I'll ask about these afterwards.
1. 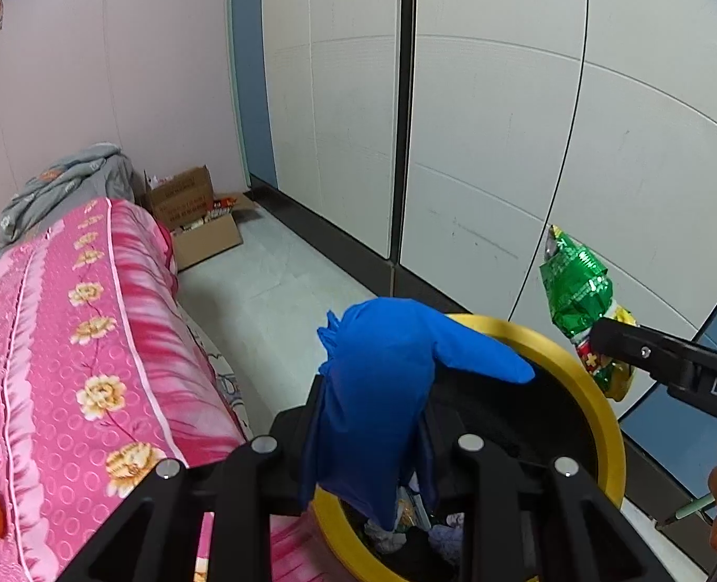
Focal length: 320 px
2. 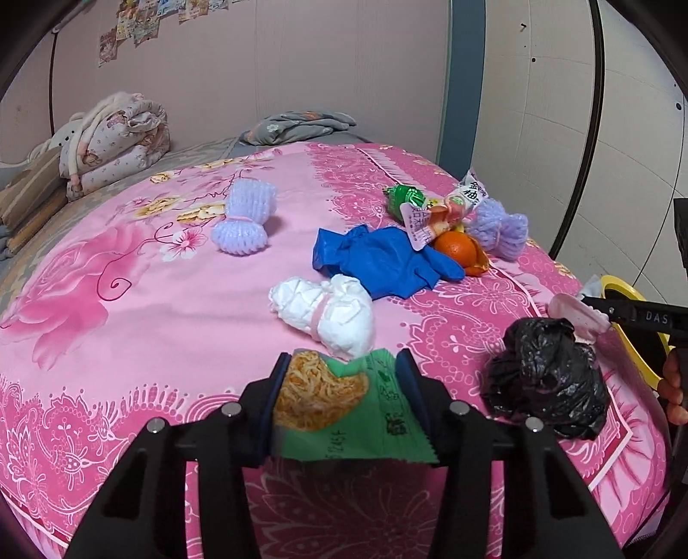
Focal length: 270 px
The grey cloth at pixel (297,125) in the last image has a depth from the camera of 979 millimetres.
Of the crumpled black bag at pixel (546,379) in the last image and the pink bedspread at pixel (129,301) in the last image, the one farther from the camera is the pink bedspread.
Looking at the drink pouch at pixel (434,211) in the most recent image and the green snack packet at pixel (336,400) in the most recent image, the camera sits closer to the green snack packet.
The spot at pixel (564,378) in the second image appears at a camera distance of 78 millimetres.
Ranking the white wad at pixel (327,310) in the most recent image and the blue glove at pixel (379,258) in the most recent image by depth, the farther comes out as the blue glove.
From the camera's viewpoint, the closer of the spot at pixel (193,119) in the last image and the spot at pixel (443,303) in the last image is the spot at pixel (443,303) in the last image.
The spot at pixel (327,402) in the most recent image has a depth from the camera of 89 millimetres.
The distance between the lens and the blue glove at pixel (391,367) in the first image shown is 92 millimetres.
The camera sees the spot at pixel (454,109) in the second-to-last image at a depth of 560 millimetres.
